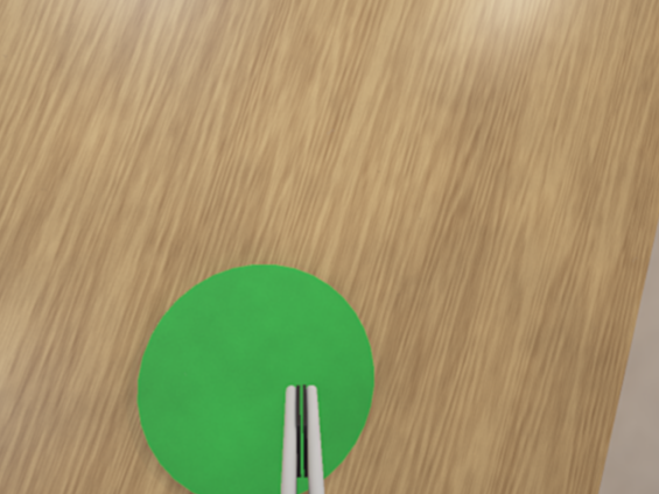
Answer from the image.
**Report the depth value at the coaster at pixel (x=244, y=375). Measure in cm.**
20.9cm

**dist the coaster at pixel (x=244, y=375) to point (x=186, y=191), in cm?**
8.2cm

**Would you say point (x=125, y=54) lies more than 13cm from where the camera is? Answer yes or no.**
yes

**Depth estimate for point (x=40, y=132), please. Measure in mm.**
192mm

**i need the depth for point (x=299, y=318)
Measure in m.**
0.217m

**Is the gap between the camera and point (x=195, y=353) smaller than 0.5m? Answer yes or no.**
yes

